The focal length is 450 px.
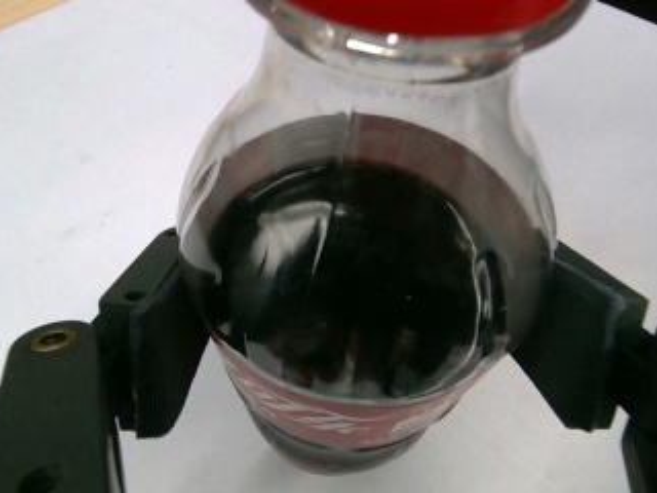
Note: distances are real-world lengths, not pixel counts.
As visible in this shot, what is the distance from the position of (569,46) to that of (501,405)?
307mm

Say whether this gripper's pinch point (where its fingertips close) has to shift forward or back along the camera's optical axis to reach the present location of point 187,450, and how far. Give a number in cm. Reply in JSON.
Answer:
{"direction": "forward", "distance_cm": 6.9}

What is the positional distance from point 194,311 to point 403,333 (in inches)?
1.74

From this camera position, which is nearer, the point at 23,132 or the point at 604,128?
the point at 23,132

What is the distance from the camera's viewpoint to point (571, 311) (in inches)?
3.30

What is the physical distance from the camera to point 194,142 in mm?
269

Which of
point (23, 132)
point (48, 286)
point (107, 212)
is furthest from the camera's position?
point (23, 132)

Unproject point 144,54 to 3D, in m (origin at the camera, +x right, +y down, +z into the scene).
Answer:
(-0.129, -0.135, 0.308)

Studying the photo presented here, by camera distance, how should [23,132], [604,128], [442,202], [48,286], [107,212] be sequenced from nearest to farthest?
[442,202], [48,286], [107,212], [23,132], [604,128]

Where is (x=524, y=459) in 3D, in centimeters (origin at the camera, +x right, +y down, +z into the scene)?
(8.4, 9.1, 19.2)

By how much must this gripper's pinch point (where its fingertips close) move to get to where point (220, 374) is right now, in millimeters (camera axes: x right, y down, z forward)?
(-56, 55, 86)

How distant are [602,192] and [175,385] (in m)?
0.287

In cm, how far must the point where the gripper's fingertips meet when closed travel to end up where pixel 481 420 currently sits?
13.0

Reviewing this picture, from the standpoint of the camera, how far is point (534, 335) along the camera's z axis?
9.5cm

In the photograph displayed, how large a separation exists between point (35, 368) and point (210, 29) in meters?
0.325

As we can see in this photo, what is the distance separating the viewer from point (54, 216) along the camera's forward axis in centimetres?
23.3

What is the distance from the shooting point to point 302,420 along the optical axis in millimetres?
84

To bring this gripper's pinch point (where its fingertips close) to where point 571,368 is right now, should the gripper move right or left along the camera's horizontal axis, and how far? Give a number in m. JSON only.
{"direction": "right", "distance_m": 0.038}

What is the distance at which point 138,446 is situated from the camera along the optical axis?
0.179m

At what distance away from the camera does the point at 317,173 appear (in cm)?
6.6

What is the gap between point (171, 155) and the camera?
0.860ft

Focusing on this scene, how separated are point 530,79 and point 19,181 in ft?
1.143

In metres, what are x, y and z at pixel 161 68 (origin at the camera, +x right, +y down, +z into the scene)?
(-0.115, -0.122, 0.302)

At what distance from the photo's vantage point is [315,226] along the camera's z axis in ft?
0.218

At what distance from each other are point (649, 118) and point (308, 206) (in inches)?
14.12

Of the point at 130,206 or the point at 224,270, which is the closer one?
the point at 224,270
